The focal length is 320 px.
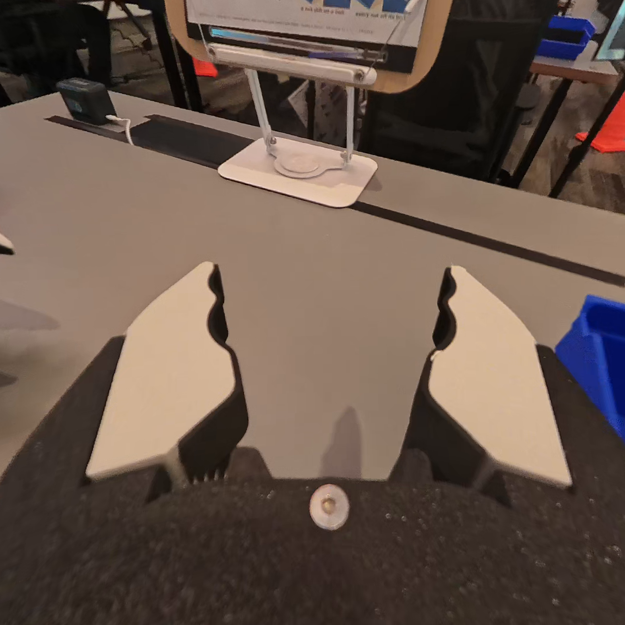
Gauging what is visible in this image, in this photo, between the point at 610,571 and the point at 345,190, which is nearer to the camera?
the point at 610,571

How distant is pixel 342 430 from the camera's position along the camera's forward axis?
25.3 centimetres

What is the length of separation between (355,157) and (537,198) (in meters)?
0.298

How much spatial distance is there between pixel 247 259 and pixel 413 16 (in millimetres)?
306

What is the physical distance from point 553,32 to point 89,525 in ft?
6.362

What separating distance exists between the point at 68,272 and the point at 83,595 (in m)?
0.394

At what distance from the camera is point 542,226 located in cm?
42.0

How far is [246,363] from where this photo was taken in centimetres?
28.9

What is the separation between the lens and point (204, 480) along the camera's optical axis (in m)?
0.074

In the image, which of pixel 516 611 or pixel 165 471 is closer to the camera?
pixel 516 611

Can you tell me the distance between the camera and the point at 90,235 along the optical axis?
1.292 ft

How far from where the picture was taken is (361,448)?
24.5 centimetres

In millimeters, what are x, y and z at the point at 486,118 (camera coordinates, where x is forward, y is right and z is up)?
(911, 540, 605)

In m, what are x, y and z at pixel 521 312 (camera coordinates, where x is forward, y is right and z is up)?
(0.326, 0.221, 0.001)

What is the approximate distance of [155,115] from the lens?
62.7cm

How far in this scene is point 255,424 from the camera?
10.09 inches

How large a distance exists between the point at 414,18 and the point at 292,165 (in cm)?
24.8

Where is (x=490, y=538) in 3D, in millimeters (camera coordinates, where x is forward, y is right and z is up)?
(48, 26, -32)

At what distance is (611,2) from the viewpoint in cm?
384.0

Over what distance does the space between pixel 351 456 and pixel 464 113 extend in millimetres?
1095

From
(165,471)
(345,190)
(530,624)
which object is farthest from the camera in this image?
(345,190)

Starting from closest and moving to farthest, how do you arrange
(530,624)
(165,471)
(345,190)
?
1. (530,624)
2. (165,471)
3. (345,190)

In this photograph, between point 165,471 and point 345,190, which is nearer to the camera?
point 165,471
